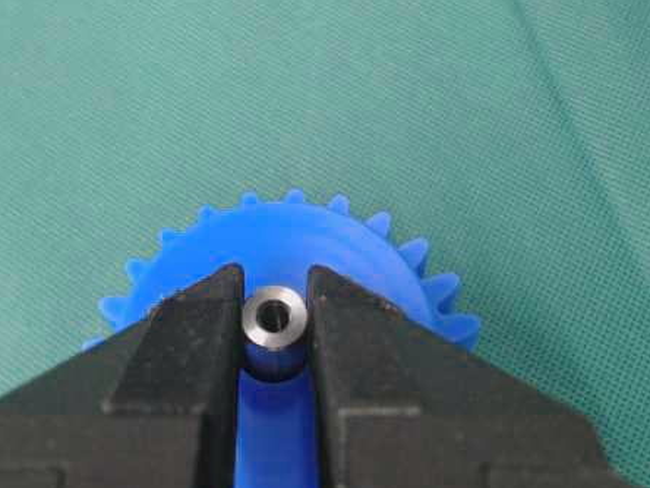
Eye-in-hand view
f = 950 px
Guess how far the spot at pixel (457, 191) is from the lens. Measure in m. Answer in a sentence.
The spot at pixel (457, 191) lies at roughly 0.233 m from the camera.
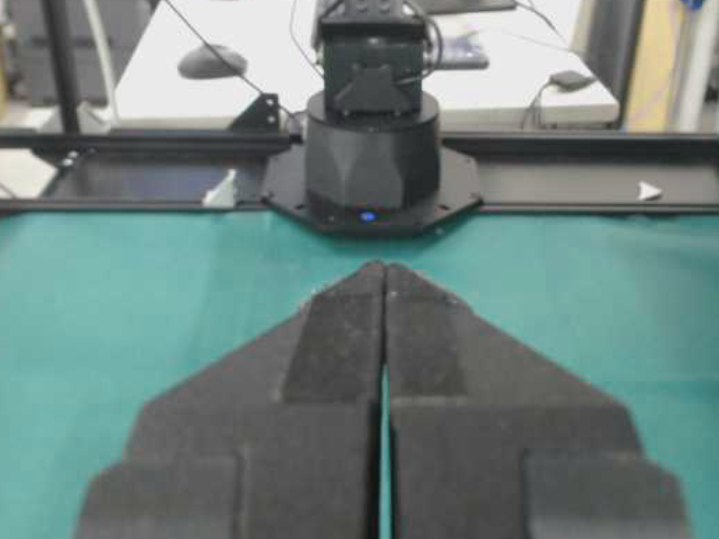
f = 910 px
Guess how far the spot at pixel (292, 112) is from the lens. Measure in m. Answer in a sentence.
The spot at pixel (292, 112) lies at roughly 1.004 m from the camera.
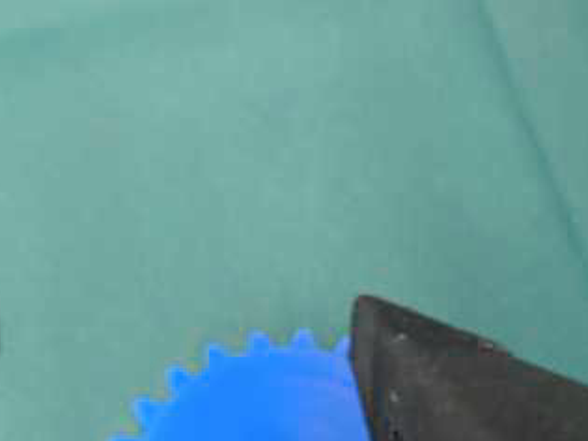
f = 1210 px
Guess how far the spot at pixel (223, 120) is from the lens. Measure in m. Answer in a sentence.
The spot at pixel (223, 120) lies at roughly 0.319 m from the camera.
